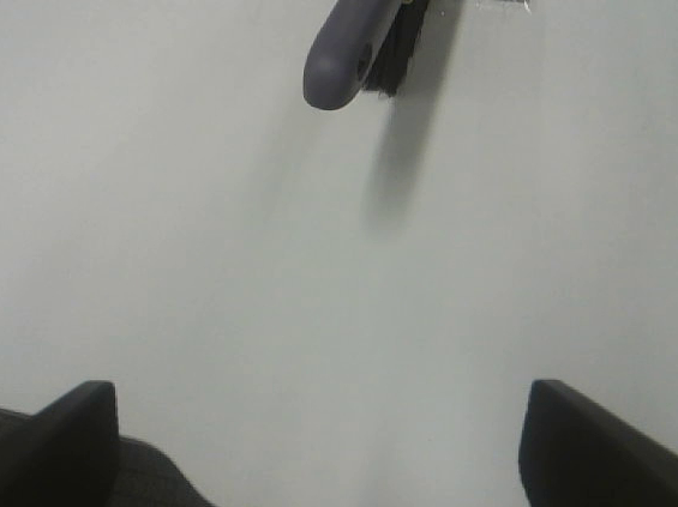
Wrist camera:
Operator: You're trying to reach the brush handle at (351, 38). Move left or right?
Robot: right
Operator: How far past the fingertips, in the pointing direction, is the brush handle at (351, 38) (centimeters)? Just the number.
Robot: 20.8
